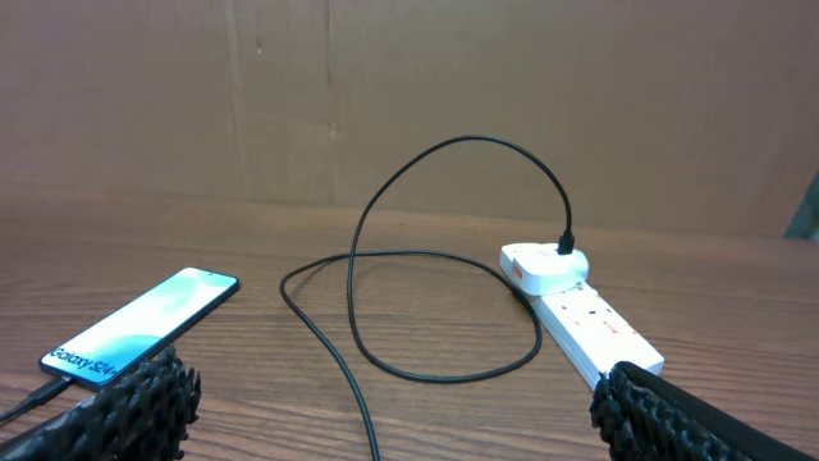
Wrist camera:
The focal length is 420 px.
### Say whether the phone at 100,356 is less than 20 cm from the pincer tips. Write 1 for yes and 0 for no.
0

